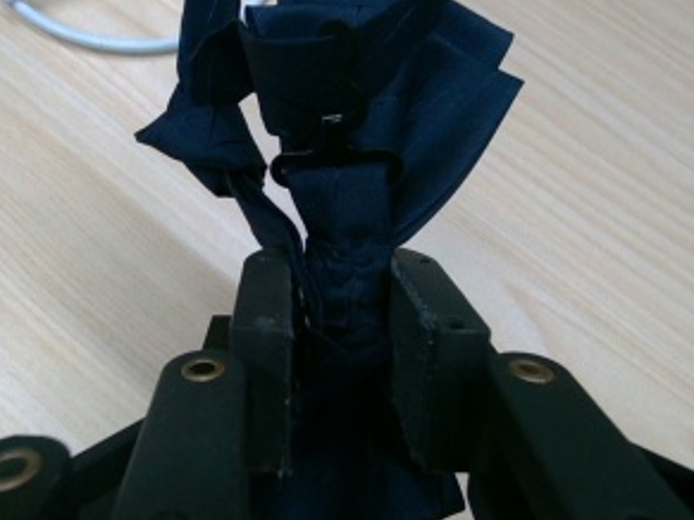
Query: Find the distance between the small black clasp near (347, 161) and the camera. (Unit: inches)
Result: ~3.7 inches.
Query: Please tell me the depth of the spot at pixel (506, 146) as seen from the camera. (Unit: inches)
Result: ~9.4 inches.
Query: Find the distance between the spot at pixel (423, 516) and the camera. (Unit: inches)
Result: ~3.5 inches.
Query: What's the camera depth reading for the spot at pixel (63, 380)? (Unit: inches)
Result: ~6.5 inches.
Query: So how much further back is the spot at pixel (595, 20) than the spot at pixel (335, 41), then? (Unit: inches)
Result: ~7.7 inches.
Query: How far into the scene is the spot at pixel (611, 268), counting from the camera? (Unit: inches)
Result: ~9.1 inches.
